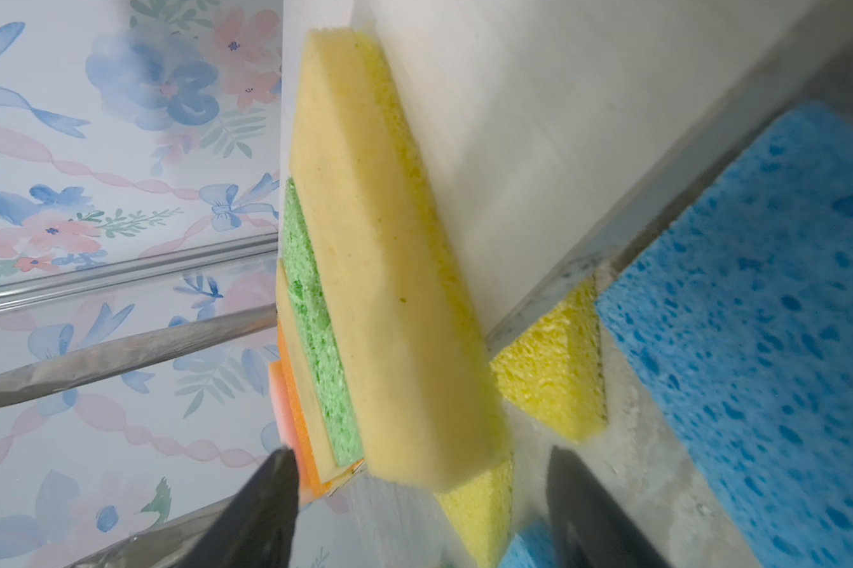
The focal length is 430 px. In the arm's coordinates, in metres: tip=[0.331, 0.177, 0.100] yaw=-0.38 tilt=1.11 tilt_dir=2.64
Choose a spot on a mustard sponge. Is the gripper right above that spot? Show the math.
Mustard sponge: at (372, 258)
Where the gripper would land: (462, 459)
Error right in the picture ≈ -0.037 m
Error up in the picture ≈ 0.035 m
Picture right, in the arm's axes = (cos(yaw), sin(yaw)) = (cos(-0.38), sin(-0.38)) = (0.929, -0.371)
Picture up, in the arm's axes = (-sin(yaw), cos(yaw)) = (0.371, 0.929)
Move = error right · picture right + error up · picture up = -0.037 · (0.929, -0.371) + 0.035 · (0.371, 0.929) = (-0.021, 0.046) m
Goal = tip + move = (0.331, 0.177) + (-0.021, 0.046) = (0.310, 0.223) m
Length of the move = √((-0.021)² + 0.046²) = 0.051 m
Lined up (within 0.02 m)? 0.051 ≥ 0.02, so no
